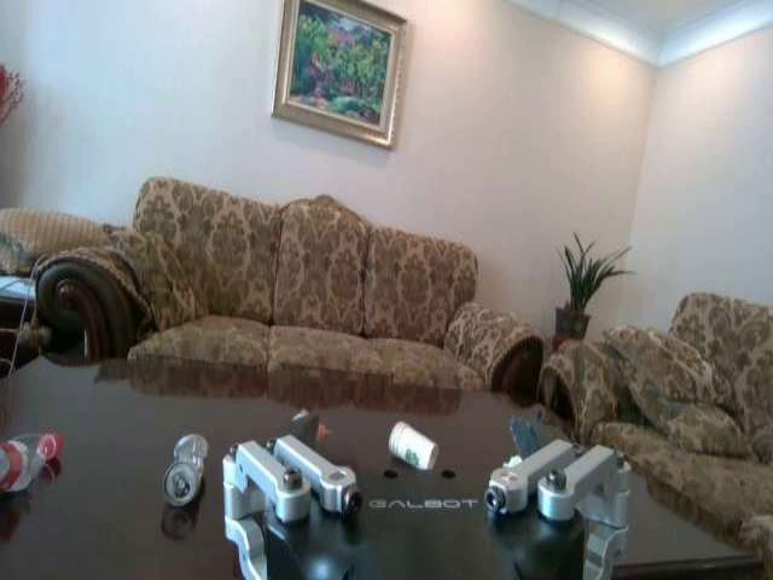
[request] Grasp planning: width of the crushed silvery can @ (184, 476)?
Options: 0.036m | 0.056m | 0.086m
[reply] 0.056m
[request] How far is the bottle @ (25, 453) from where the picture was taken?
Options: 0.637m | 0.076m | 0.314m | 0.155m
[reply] 0.637m
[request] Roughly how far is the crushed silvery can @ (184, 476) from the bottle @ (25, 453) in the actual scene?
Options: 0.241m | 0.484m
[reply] 0.241m
